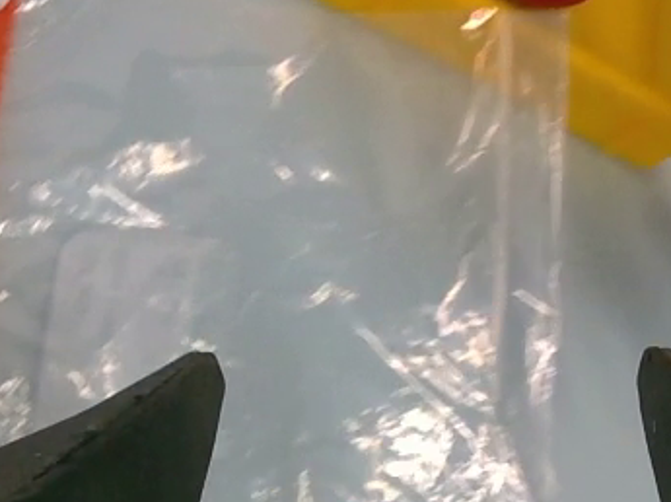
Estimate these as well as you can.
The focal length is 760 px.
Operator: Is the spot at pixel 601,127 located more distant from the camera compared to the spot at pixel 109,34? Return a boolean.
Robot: true
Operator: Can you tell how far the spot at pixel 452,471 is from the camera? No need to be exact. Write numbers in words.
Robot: thirty-two centimetres
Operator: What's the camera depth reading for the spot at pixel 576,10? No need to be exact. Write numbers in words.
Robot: forty-five centimetres
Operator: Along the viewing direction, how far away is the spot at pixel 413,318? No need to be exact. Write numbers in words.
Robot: thirty-five centimetres
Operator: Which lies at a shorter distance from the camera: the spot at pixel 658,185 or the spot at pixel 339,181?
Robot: the spot at pixel 339,181
